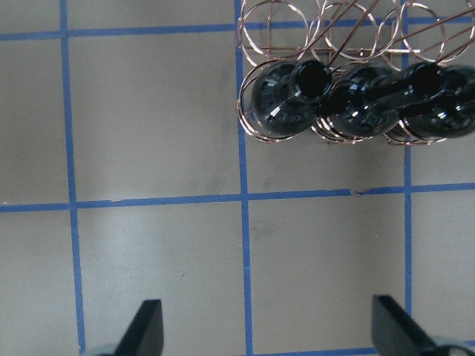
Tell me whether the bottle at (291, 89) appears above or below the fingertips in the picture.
above

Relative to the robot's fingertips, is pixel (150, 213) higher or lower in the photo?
higher

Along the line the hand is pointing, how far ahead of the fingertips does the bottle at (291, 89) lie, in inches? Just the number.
3.6

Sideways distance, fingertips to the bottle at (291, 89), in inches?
1.0 right

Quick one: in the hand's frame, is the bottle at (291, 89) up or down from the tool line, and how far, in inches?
4.5 up

